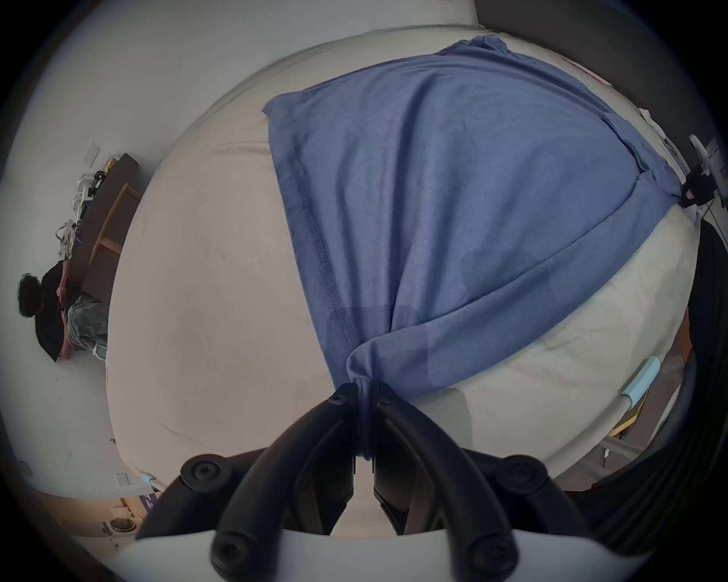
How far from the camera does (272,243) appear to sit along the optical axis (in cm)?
16.7

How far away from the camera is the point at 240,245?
0.586 feet

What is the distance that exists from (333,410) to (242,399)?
3.97 inches

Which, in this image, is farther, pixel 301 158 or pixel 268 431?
pixel 301 158

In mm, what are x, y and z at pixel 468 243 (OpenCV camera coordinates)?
(68, -32, 128)

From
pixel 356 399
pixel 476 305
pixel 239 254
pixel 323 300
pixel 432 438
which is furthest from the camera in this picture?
pixel 239 254

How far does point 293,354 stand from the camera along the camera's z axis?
0.437 feet

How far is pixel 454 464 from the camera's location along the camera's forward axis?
1.83 inches

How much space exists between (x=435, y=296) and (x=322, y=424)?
0.094 m

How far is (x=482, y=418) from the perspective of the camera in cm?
11.5

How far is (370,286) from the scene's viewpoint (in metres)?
0.137

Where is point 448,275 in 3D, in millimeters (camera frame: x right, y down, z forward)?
(52, -10, 127)

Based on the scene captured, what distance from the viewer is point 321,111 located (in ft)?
0.669

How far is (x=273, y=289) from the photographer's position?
5.99 inches

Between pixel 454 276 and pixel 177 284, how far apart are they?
0.295 m

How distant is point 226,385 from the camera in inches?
5.51

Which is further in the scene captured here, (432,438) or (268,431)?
(268,431)

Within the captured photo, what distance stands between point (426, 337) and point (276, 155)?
0.226m

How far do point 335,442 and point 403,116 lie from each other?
252 mm

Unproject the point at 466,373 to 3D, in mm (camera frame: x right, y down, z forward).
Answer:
(62, 49, 115)

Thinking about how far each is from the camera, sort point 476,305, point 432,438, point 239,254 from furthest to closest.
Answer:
point 239,254 > point 476,305 > point 432,438

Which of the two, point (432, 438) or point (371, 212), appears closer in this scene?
point (432, 438)

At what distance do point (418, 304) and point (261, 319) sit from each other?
11.2 cm
